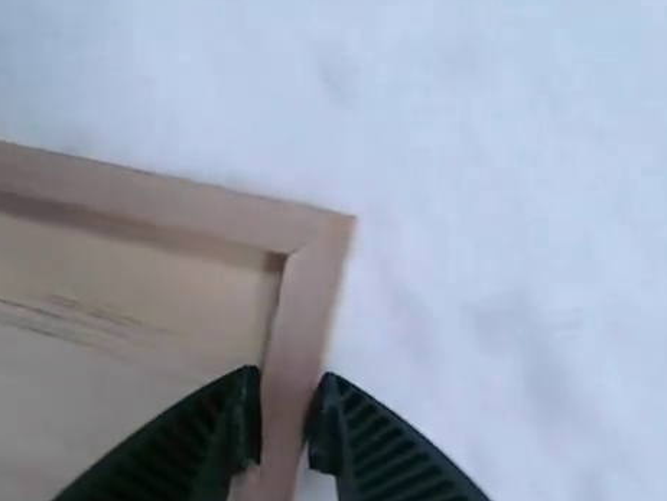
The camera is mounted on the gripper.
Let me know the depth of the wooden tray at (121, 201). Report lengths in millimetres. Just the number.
136

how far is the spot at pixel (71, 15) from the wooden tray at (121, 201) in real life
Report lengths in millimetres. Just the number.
45

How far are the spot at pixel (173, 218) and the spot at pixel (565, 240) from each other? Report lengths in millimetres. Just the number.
80

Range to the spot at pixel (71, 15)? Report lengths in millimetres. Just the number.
144

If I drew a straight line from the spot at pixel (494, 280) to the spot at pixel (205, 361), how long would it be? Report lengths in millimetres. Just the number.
64

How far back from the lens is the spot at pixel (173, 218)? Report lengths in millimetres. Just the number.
135

